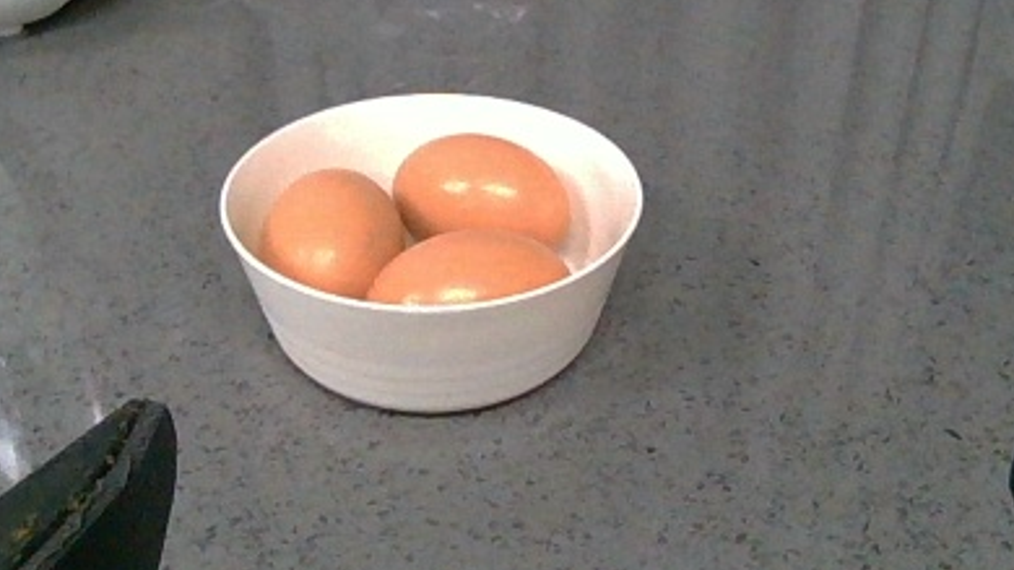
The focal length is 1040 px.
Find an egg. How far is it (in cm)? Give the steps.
Position in the image: (458, 178)
Edges: (393, 182), (565, 193)
Apparent span = sqrt((565 - 393)**2 + (193 - 182)**2) = 172 px
Physical span ~ 5.3 cm
Depth = focal length * physical span / apparent span = 1040 * 5.3 / 172 = 32.0 cm
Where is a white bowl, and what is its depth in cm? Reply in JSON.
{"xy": [471, 357], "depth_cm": 25.9}
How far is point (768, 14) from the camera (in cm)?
55.4
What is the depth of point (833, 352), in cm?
30.5
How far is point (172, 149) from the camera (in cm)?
41.2
